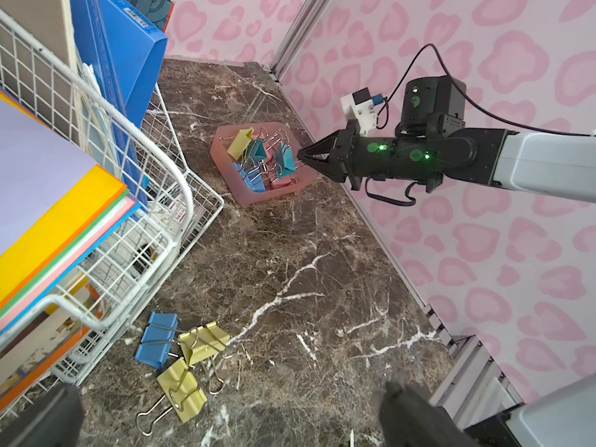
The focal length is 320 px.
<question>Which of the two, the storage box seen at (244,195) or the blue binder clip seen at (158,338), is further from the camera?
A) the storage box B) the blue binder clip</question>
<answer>A) the storage box</answer>
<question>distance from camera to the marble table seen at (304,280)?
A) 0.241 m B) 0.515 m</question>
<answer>B) 0.515 m</answer>
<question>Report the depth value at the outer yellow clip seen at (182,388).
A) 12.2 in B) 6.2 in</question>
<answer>A) 12.2 in</answer>
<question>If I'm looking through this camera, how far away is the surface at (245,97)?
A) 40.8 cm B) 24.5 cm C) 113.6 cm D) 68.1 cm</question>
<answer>D) 68.1 cm</answer>
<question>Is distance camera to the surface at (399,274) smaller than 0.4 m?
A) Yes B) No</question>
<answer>B) No</answer>
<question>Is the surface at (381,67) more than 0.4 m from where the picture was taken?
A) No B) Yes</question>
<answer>B) Yes</answer>
